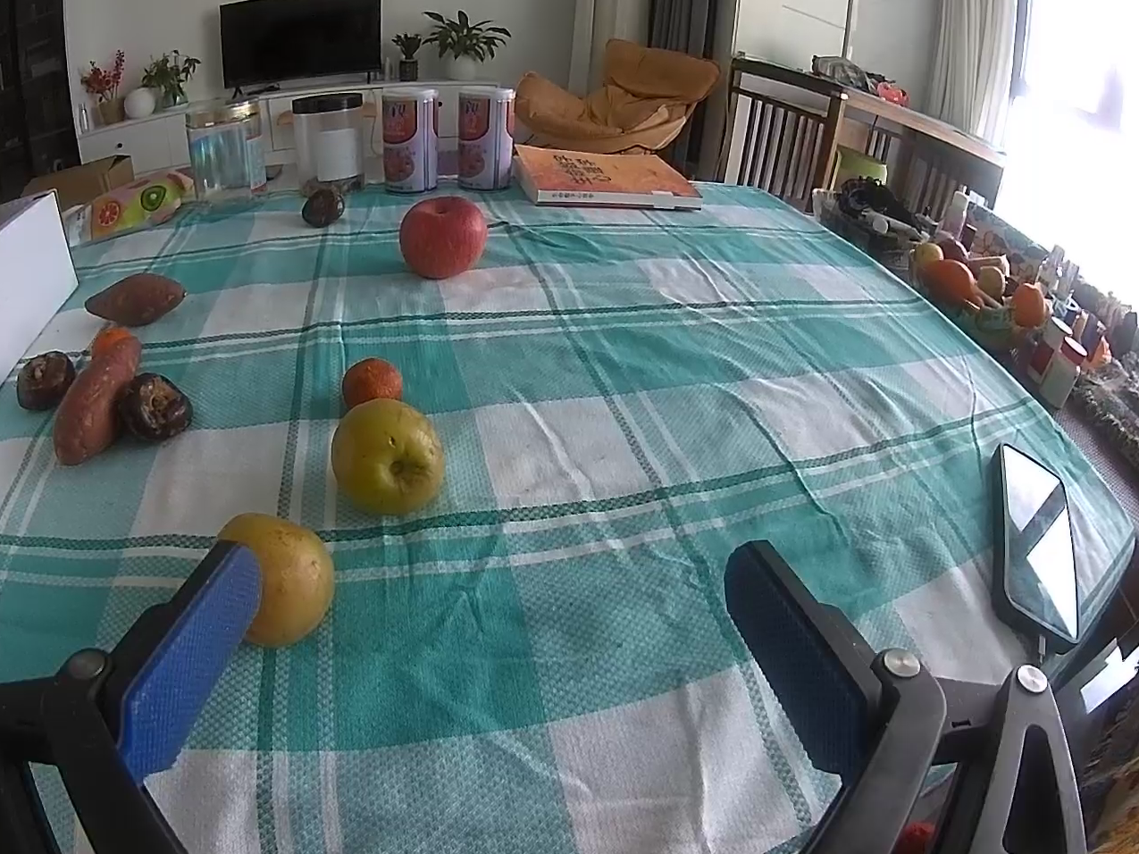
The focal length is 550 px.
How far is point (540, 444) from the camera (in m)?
0.28
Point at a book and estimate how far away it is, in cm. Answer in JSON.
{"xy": [603, 179], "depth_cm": 59.9}
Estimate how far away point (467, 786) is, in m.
0.14
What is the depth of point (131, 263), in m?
0.46
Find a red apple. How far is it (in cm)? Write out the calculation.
Pixel: (444, 237)
Edges: (398, 238), (487, 238)
Size in pixels = 487 - 398 = 89 px
Real size: about 6.8 cm
Distance = focal length * real size / size in pixels = 550 * 6.8 / 89 = 42.0 cm
